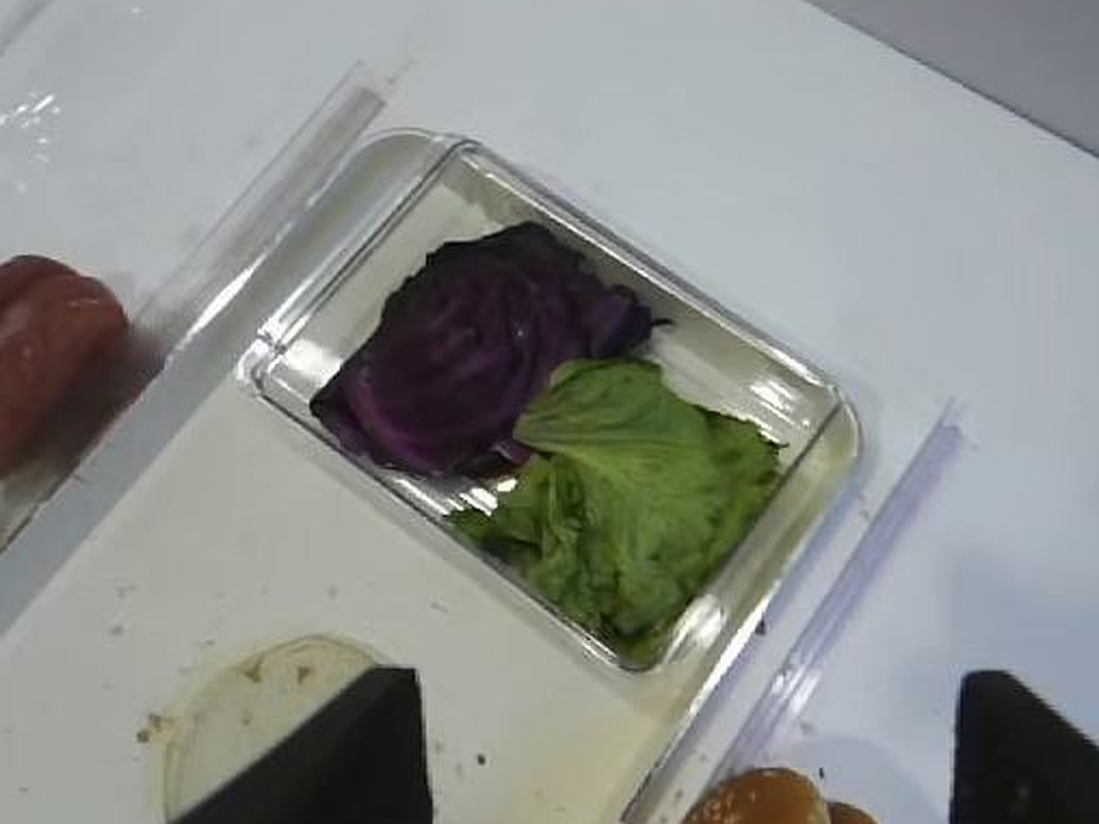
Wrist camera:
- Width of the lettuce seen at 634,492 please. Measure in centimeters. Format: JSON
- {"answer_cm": 9.6}
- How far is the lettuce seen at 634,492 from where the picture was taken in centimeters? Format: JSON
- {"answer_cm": 40.2}
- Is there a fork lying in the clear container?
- No, there is no fork in the clear container.
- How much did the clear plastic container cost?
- I can't tell from the photo what the container cost.
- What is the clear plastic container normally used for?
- Holding or storing food
